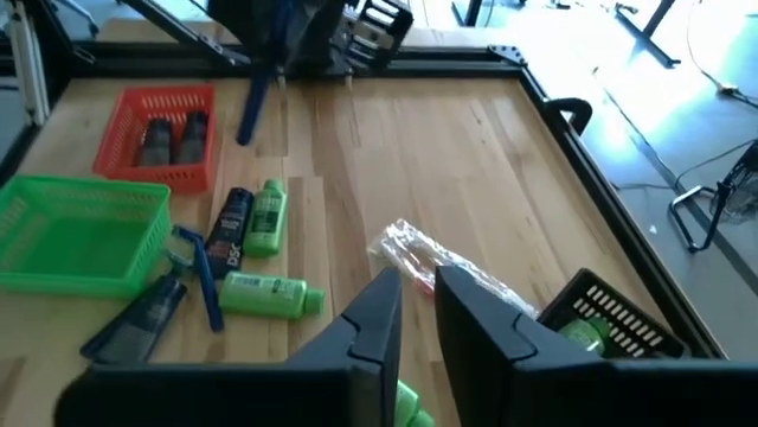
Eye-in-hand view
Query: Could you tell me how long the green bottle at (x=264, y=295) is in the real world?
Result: 3.8 inches
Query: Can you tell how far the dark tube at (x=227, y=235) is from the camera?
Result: 16.0 inches
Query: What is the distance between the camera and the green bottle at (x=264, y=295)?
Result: 14.3 inches
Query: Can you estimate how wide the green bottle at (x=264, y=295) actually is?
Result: 1.4 inches
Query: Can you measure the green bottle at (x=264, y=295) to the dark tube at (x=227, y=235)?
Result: 3.5 inches
